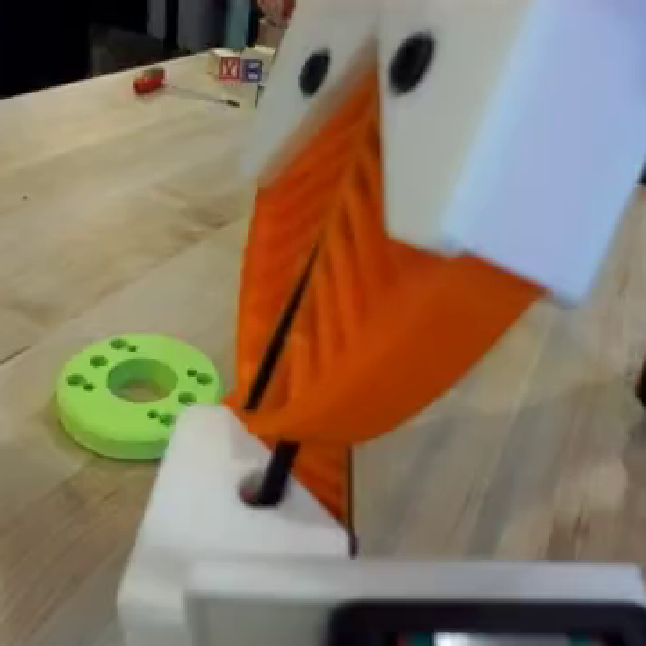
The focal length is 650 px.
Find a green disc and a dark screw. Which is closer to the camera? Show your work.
Green disc: at (139, 375), depth ≈ 38.5 cm
Dark screw: at (417, 47), depth ≈ 12.8 cm
Compare the depths: 12.8 < 38.5
Closer: dark screw
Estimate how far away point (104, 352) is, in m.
0.378
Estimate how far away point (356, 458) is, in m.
0.380
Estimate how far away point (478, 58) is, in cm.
11.2
